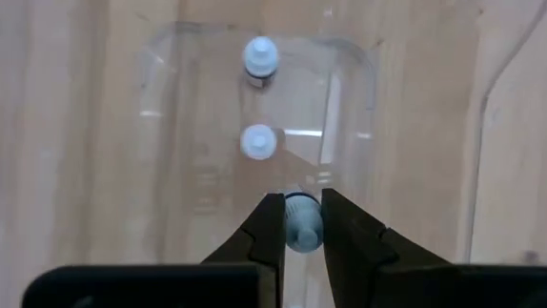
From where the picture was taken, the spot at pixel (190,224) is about 7 in away.
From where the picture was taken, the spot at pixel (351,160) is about 7 in away.
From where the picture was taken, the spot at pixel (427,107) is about 8 in away.
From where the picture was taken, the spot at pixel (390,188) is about 7 in away.
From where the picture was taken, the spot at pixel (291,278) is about 7 in away.
